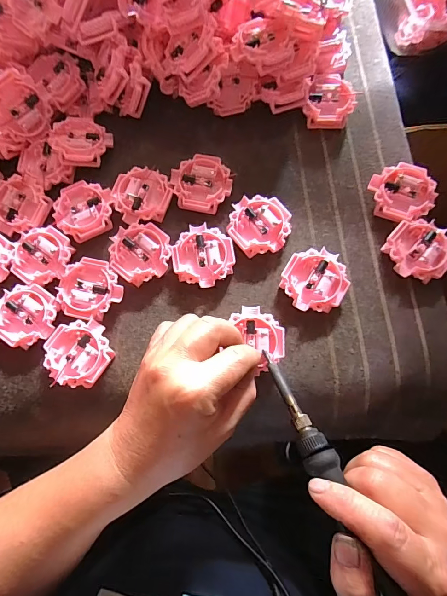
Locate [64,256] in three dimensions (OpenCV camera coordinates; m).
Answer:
(-0.139, -0.035, 0.295)

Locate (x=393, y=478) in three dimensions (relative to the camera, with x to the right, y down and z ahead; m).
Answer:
(0.102, 0.109, 0.203)

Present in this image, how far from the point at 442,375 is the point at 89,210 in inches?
13.05

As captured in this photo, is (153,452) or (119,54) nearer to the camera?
(153,452)

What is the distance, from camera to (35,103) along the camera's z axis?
0.314 m

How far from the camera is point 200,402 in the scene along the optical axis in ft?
0.672

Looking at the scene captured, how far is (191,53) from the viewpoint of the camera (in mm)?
307

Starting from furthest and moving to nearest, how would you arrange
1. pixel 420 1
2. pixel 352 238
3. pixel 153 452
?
pixel 420 1
pixel 352 238
pixel 153 452

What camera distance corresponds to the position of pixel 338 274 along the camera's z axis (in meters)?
0.289

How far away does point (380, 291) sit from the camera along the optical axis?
0.986 feet

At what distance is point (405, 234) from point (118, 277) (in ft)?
0.820

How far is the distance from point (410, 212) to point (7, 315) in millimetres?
355

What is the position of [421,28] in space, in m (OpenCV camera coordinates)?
(0.300, -0.406, 0.566)

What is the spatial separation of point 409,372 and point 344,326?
63 mm

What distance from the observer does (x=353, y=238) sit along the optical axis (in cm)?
31.6

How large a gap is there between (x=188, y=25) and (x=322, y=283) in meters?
0.244

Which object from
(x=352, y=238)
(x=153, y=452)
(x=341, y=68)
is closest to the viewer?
(x=153, y=452)

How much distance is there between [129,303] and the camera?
0.973ft

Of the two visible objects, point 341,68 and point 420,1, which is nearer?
point 341,68

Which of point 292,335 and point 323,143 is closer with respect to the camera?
point 292,335

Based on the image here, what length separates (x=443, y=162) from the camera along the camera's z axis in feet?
2.643

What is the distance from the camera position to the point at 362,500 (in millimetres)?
187

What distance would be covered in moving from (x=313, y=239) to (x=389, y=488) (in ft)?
0.662
